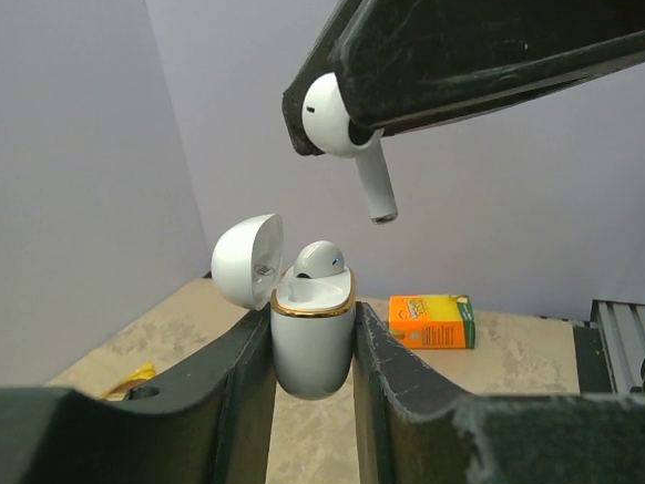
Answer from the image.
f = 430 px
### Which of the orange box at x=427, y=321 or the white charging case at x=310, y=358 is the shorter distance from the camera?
the white charging case

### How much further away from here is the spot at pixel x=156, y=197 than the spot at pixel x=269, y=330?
695 millimeters

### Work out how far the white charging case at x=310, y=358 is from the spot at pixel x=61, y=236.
670 millimeters

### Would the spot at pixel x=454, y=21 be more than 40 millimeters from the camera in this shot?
yes

